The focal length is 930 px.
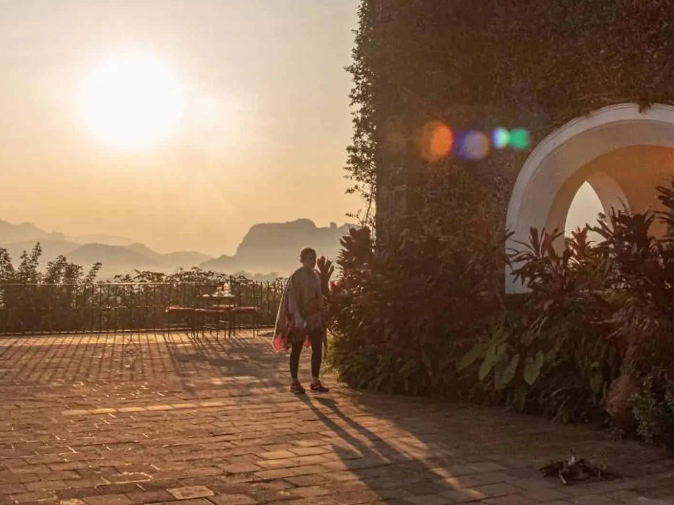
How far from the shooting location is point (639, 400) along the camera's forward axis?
7.77 metres

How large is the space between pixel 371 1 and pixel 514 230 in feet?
15.0

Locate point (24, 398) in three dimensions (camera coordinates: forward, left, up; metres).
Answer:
(10.46, 3.51, -1.64)

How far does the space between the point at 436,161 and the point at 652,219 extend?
19.6 ft

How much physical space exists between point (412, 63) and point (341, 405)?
19.1ft

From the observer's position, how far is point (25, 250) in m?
22.8

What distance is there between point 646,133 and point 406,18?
13.8 feet

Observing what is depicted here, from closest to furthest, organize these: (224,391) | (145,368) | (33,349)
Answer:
(224,391)
(145,368)
(33,349)

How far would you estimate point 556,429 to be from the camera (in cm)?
884

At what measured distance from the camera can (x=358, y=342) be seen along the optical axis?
12.0 meters

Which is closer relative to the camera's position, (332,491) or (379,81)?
(332,491)

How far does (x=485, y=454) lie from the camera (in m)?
7.64

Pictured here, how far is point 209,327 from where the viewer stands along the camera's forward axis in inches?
859

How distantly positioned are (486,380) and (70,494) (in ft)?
17.6

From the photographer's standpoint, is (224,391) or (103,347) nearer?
(224,391)

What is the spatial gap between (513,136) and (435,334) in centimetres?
353

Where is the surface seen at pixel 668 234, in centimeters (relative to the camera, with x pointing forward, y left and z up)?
(812, -290, 16)

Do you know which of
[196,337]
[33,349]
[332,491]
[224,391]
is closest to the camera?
[332,491]

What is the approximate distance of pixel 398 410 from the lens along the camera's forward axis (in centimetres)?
994

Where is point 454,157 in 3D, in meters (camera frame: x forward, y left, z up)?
(13.72, -1.75, 1.41)

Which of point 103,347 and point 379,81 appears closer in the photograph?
point 379,81

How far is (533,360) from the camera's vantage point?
31.7ft

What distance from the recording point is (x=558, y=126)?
488 inches
